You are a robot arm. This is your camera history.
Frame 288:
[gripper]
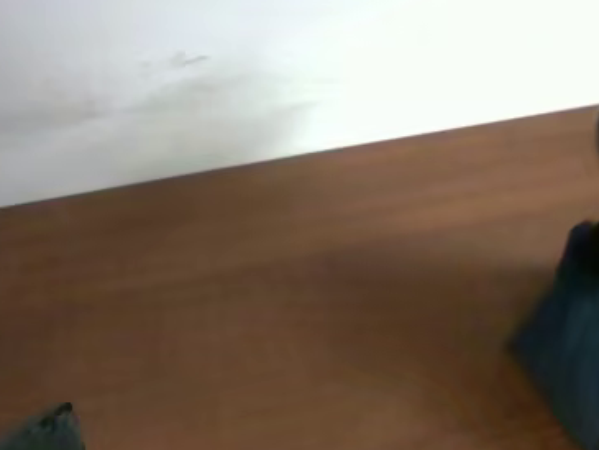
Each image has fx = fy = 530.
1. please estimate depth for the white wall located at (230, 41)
0.546 metres.
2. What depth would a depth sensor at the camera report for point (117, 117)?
0.602 metres.
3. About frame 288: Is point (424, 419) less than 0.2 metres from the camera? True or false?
False.
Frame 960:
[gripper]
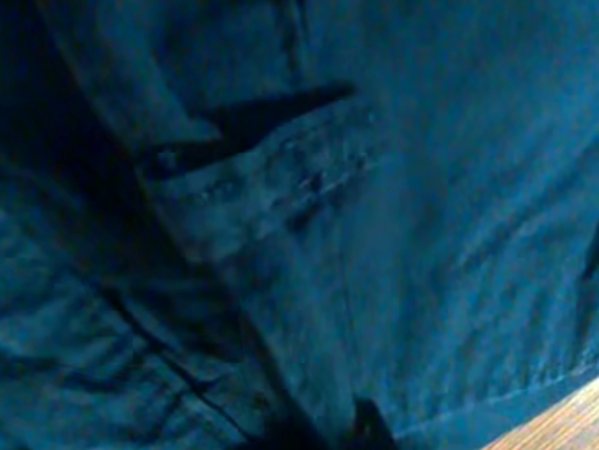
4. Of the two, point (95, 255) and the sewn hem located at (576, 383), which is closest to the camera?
Point (95, 255).
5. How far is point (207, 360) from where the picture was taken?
0.110 metres.
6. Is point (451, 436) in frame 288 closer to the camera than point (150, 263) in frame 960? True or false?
False.
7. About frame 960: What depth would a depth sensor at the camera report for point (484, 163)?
0.121 metres.
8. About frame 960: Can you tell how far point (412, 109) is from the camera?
0.116 metres.
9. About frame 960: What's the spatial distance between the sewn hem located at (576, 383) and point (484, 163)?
0.066 metres.
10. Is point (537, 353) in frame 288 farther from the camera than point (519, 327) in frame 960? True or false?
True.
